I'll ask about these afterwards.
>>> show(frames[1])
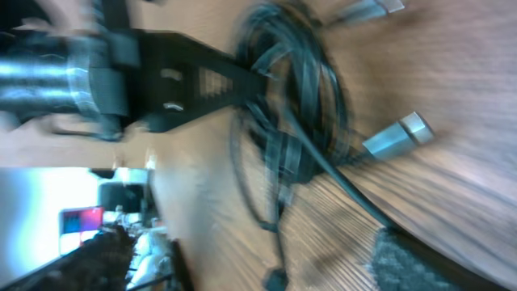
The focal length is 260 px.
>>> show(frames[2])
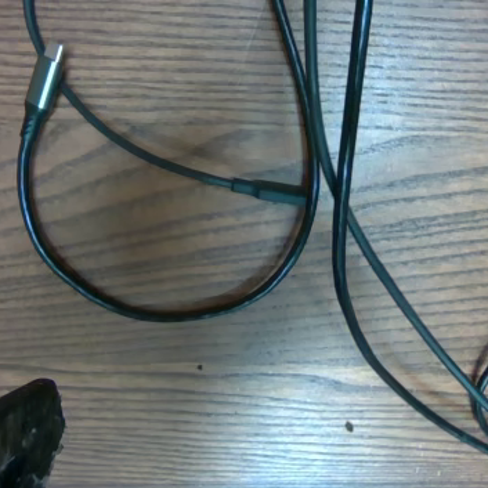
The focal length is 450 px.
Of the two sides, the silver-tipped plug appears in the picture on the left.
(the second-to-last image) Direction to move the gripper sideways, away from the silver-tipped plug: left.
